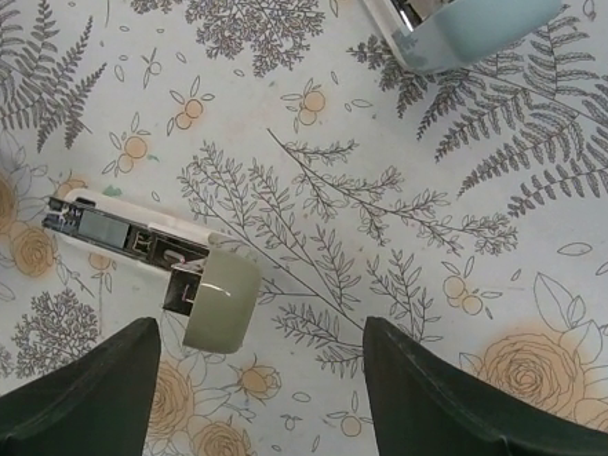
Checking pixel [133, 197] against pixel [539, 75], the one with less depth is pixel [539, 75].
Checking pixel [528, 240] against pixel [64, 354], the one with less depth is pixel [528, 240].
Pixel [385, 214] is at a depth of 0.245 m.
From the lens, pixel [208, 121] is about 0.268 m away.
